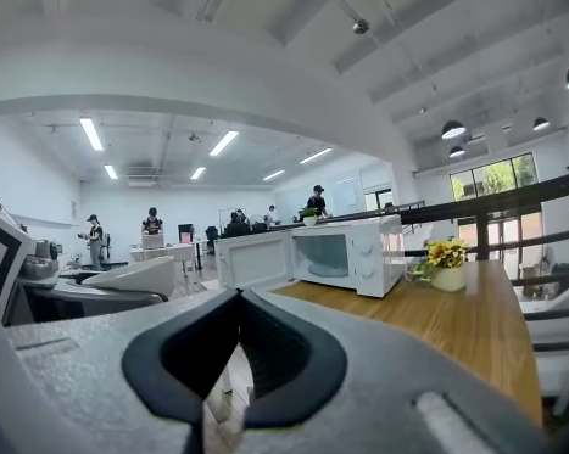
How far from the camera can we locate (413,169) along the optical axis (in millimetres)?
5058

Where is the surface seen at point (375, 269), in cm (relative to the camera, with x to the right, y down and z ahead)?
(29.9, 14.1, 59.5)

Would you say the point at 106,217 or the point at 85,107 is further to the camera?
the point at 106,217

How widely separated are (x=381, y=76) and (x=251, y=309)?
4.57 metres

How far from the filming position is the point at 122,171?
13.026 ft

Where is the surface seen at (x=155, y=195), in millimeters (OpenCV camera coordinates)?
(-3855, -886, 4610)

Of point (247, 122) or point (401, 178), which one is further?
point (401, 178)

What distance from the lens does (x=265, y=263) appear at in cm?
82.6

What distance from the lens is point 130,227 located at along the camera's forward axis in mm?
4312

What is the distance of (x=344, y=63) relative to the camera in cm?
259.3

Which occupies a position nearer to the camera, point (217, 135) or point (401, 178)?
point (217, 135)

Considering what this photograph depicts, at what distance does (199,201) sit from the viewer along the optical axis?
16.329 ft

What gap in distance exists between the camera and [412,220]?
0.79 metres

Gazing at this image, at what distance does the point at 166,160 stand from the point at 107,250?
3.23m

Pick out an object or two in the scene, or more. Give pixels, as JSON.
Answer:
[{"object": "white microwave", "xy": [346, 252]}]

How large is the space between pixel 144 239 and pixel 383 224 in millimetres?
3619

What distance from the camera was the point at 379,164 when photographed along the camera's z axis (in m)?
4.67

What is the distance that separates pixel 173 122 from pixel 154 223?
2.14m
